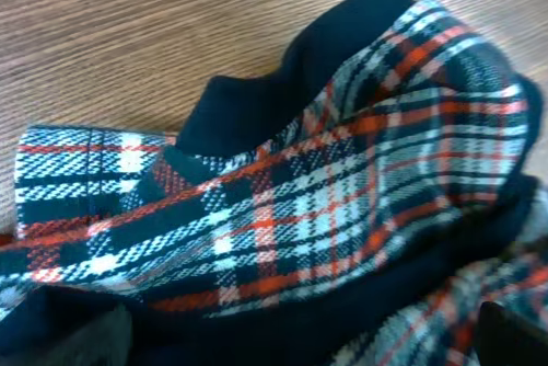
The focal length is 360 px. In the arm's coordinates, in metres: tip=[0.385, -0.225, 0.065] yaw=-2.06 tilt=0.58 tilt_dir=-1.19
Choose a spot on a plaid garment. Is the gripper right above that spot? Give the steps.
Plaid garment: pixel (257, 227)
Where the gripper would land: (271, 290)
Error right in the image ~ -0.004 m
Error up in the image ~ 0.022 m
Image right, in the arm's axes = (cos(yaw), sin(yaw)) = (cos(-2.06), sin(-2.06)) = (-0.470, -0.883)
Image up, in the arm's axes = (-sin(yaw), cos(yaw)) = (0.883, -0.470)
Move = error right * image right + error up * image up = -0.004 * (-0.470, -0.883) + 0.022 * (0.883, -0.470) = (0.021, -0.007) m
Target = tip + move = (0.385, -0.225) + (0.021, -0.007) = (0.406, -0.232) m
Length of the move = sqrt(0.021**2 + (-0.007)**2) = 0.022 m
Lined up (within 0.02 m)? 0.022 >= 0.02, so no
